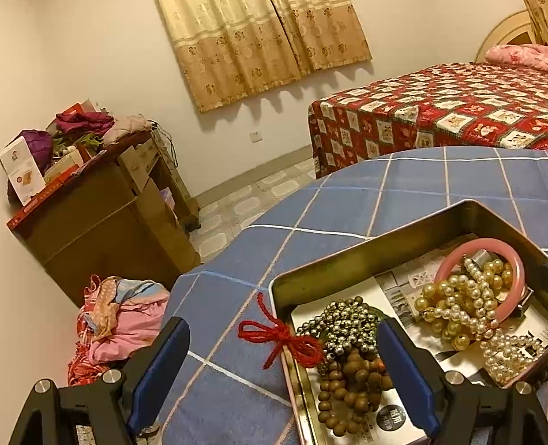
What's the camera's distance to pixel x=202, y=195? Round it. Close to 86 in.
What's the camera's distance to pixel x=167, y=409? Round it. Close to 7 in.
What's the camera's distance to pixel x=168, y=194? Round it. Close to 59 in.
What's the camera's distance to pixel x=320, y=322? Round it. Close to 7 in.
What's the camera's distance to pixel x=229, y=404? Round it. Close to 6 in.
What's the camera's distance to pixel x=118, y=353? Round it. Close to 29 in.
